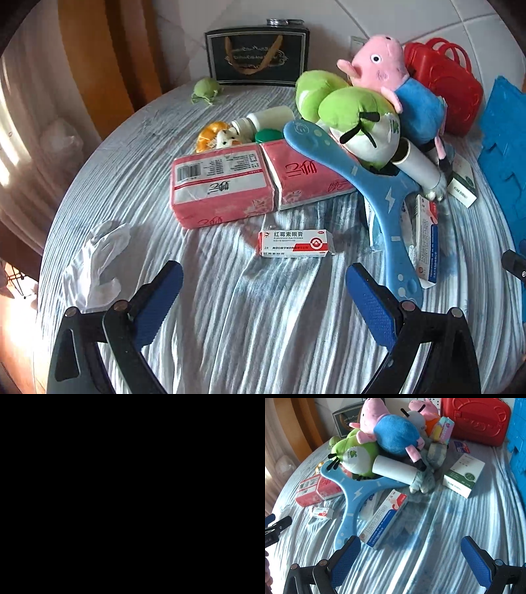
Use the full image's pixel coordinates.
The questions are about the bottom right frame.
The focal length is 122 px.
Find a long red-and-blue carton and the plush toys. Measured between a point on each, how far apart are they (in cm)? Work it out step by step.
Long red-and-blue carton: at (385, 518), depth: about 23.6 cm
Plush toys: at (386, 432), depth: about 23.0 cm
Offset across the image: about 18.5 cm
Depth offset = 23.6 - 23.0 = 0.6 cm
Straight-line distance = sqrt(offset across the image^2 + depth offset^2) = sqrt(18.5^2 + 0.6^2) = 18.5 cm
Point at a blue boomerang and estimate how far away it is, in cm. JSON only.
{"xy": [350, 498], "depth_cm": 25.1}
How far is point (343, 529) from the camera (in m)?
0.216
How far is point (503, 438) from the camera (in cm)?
35.4
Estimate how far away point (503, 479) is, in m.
0.293
